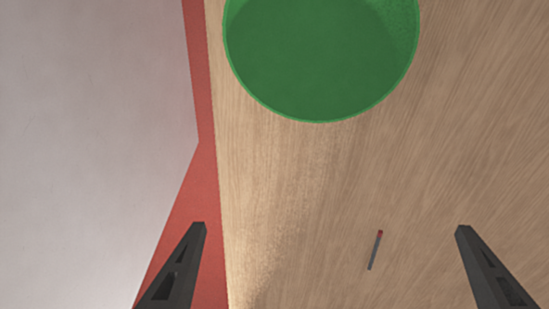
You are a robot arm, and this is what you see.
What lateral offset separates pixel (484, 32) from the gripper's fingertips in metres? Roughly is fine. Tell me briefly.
Approximately 0.16 m right.
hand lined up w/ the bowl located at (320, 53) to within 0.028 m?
no
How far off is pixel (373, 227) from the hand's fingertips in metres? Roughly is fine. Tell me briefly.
Looks like 0.43 m.
